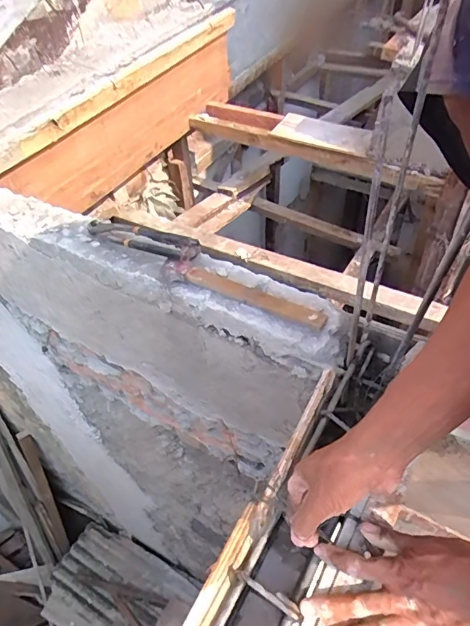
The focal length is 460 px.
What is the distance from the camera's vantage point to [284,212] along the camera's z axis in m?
2.12

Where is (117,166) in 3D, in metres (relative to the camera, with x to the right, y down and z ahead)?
(-0.399, -0.494, 1.569)

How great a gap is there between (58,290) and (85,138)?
0.66m

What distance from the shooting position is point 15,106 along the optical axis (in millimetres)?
1285

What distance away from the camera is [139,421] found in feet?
4.18

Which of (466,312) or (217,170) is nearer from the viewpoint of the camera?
(466,312)

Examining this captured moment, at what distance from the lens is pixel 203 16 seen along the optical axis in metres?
1.81

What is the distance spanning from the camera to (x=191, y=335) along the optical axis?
0.77 meters

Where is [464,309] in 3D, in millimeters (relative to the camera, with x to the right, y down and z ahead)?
(187, -3, 376)

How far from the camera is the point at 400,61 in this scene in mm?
1362

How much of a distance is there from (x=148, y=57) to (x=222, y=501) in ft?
4.88

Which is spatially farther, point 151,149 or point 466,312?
point 151,149

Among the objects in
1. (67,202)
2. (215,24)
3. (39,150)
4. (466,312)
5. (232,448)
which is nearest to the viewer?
(466,312)

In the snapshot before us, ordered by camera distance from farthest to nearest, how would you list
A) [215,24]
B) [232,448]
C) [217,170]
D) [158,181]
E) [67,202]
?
[217,170], [158,181], [215,24], [67,202], [232,448]

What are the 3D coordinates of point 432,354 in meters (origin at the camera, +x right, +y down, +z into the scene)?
(0.166, 0.035, 0.386)

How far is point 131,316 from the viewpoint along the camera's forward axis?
0.84 m

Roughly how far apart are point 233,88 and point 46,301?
1588mm

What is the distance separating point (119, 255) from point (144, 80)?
37.70 inches

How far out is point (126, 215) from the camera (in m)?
1.91

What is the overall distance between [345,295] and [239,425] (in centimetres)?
73.3

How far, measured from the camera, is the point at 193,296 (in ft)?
2.36

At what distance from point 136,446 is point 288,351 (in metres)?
0.95

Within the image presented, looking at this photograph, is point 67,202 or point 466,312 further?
point 67,202
